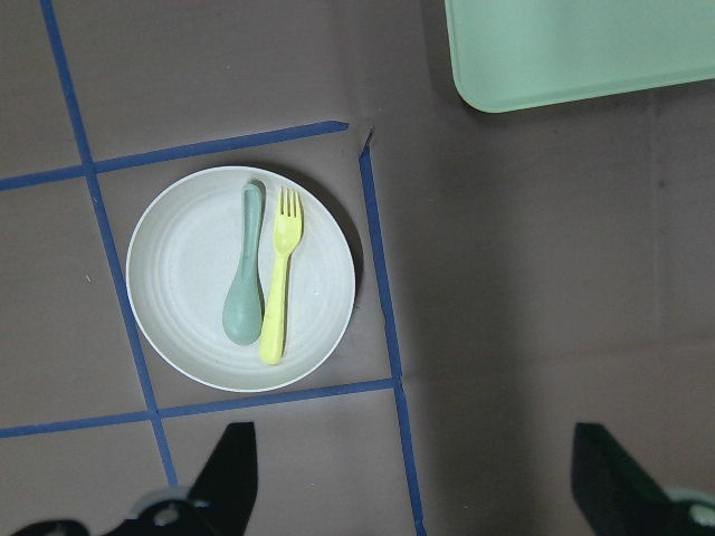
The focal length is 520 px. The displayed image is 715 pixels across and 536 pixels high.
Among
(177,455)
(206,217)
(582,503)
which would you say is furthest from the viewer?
(177,455)

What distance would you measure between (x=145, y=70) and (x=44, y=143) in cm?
11.4

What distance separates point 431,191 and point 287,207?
0.126 metres

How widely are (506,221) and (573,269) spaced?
75mm

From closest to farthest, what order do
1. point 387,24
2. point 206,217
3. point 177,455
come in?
1. point 387,24
2. point 206,217
3. point 177,455

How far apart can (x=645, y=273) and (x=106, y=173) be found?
0.486 meters

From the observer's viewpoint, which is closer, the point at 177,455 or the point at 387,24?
the point at 387,24

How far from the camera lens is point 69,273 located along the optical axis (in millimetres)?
481

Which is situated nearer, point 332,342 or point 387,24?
point 387,24

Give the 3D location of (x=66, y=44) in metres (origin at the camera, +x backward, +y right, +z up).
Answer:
(-0.436, -0.248, 0.191)

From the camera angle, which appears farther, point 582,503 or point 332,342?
point 332,342

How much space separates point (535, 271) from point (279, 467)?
311mm

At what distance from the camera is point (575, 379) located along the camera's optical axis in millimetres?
482

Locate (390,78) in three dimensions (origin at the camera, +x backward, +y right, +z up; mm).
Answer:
(-433, 25, 160)

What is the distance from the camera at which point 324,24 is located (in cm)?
42.6

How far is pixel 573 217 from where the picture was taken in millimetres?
451

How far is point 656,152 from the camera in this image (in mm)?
437

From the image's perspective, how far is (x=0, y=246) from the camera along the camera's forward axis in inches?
18.77

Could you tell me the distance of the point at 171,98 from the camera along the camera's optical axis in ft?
1.456

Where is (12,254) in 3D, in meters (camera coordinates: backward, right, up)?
(-0.478, -0.322, 0.015)

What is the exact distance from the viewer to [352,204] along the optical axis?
45.8 cm

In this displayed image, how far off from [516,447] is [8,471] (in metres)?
0.512

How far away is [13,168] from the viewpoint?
0.461 metres
